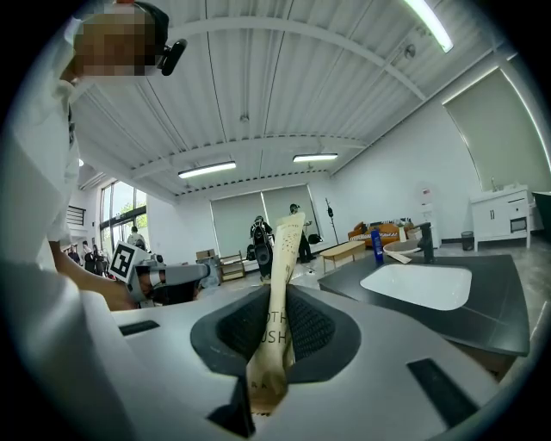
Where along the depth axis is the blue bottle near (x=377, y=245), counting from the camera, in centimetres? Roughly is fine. I'd say 66 centimetres.
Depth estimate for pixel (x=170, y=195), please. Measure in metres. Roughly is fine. Around 3.29 metres.
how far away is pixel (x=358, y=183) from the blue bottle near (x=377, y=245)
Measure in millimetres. My estimate is 3875 millimetres.
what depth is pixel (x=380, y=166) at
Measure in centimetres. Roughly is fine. Maybe 277 centimetres.
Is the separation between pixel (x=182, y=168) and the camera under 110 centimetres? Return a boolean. false
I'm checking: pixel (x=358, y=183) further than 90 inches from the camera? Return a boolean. true
